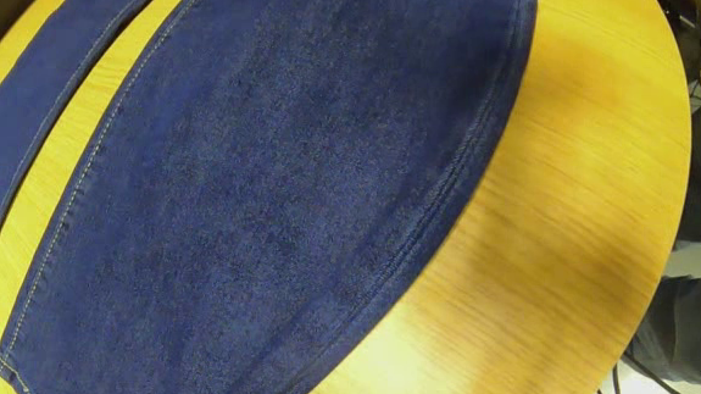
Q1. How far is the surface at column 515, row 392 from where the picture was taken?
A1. 0.093 m

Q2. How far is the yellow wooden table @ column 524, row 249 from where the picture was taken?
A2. 0.109 m

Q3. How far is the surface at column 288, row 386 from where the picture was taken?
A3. 0.108 m

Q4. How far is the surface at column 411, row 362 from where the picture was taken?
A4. 0.104 m

